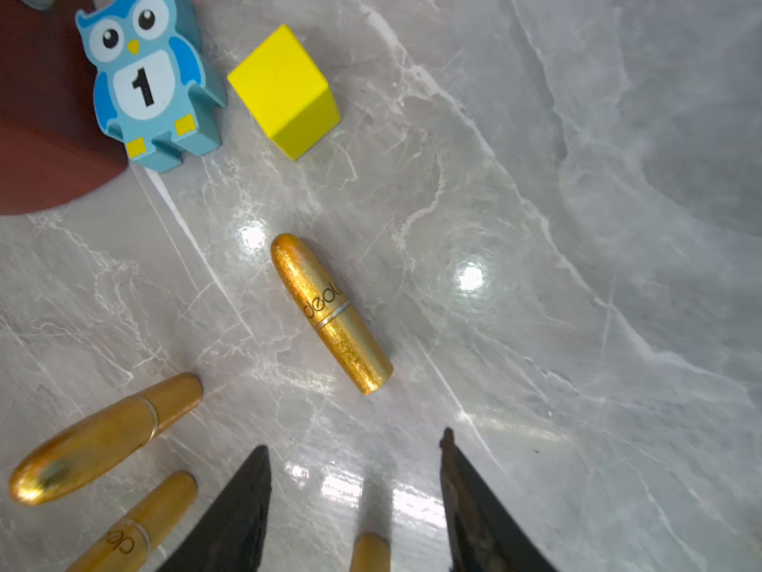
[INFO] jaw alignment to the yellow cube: Left 3.1 cm / up 9.6 cm.
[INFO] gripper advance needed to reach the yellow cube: 7.9 cm.
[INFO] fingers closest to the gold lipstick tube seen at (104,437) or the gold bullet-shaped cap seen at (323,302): The gold bullet-shaped cap.
